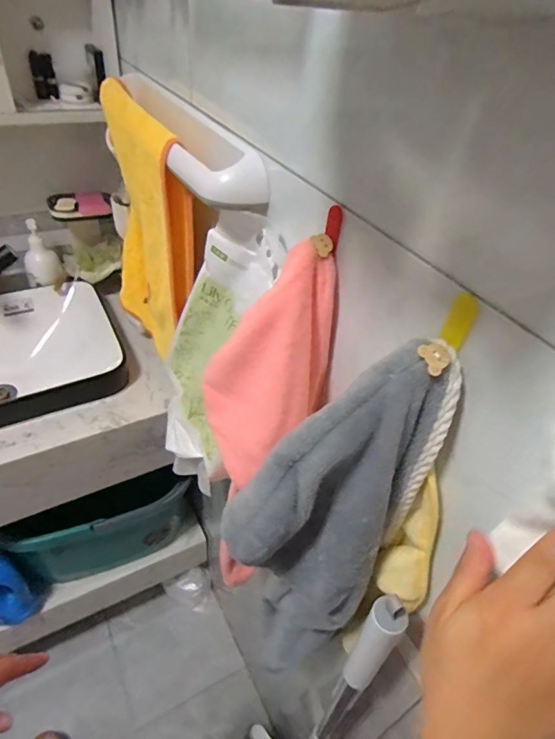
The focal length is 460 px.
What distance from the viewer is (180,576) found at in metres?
1.155

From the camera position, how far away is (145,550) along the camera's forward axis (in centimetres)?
102.8

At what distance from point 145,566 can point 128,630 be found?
0.716 ft

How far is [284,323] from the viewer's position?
385 millimetres

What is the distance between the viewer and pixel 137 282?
81.6cm

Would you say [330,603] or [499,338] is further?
[330,603]

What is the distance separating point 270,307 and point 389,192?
0.128 meters

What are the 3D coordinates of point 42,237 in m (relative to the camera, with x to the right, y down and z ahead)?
(-0.456, -0.256, 0.885)

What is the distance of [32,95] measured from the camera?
31.72 inches

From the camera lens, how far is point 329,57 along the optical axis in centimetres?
33.1

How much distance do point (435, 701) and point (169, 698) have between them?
103.8 cm

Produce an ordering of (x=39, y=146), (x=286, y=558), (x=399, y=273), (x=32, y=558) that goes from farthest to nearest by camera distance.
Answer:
(x=32, y=558) → (x=39, y=146) → (x=286, y=558) → (x=399, y=273)

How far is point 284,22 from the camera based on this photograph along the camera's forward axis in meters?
0.353

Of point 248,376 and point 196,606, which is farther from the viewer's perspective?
point 196,606

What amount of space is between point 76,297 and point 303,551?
2.475ft

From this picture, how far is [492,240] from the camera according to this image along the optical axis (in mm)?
253

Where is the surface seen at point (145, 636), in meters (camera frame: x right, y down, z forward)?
(-0.324, 0.656, 1.122)

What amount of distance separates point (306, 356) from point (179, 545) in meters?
0.831

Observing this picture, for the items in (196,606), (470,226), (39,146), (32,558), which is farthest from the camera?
(196,606)

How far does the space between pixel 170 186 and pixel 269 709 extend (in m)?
1.122

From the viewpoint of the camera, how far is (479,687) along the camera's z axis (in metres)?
0.249

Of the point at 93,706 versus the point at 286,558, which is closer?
the point at 286,558

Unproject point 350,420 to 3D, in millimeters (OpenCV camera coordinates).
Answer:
(50, 35, 310)
